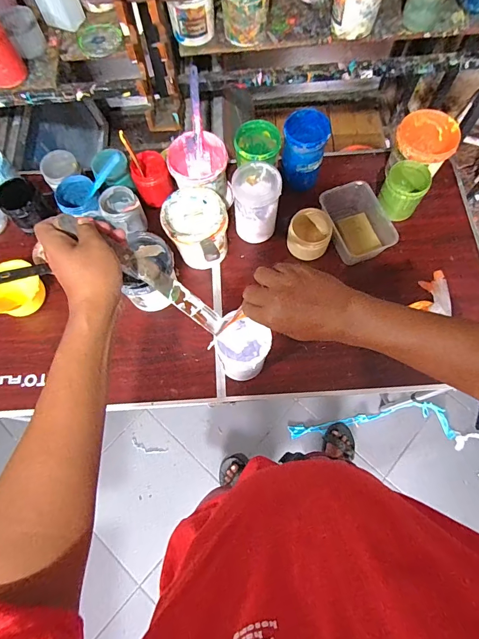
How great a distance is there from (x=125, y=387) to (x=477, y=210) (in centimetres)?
147.2

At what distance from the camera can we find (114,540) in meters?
1.24

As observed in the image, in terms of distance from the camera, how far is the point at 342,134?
1.65 metres

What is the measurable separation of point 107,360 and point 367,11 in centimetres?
102.7

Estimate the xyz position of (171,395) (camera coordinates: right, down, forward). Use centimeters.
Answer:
(-13.4, 15.2, 74.2)

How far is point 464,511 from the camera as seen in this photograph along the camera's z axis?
49.90 inches

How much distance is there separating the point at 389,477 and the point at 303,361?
0.81m

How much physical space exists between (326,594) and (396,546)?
65mm

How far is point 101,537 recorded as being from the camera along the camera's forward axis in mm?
1231

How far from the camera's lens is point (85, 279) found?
352 millimetres

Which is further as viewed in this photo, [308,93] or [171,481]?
[308,93]

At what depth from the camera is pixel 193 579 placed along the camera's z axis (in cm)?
30.3

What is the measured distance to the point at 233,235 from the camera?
2.794 ft

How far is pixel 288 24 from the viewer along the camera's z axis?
967 millimetres

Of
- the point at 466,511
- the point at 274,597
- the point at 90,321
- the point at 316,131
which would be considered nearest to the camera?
the point at 274,597

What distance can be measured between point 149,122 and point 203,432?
101.1 centimetres

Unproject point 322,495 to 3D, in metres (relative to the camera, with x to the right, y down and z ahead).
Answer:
(0.075, 0.158, 0.336)

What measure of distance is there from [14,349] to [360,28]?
1.11 meters

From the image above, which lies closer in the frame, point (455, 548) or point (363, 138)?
point (455, 548)

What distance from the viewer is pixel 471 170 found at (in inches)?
60.67

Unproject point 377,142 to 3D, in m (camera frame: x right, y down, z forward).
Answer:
(0.603, -0.770, 1.629)

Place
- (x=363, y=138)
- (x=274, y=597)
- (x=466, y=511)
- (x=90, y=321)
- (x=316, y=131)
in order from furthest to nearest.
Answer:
(x=363, y=138)
(x=466, y=511)
(x=316, y=131)
(x=90, y=321)
(x=274, y=597)

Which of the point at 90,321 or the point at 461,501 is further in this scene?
the point at 461,501
